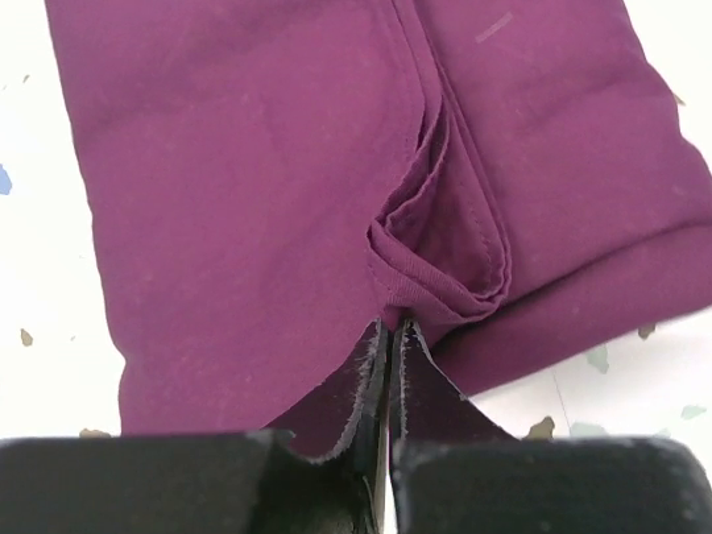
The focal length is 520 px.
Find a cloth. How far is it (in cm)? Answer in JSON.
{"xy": [342, 124], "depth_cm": 19.6}
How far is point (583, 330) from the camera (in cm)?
15.7
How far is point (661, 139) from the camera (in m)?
0.166
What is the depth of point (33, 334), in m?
0.264
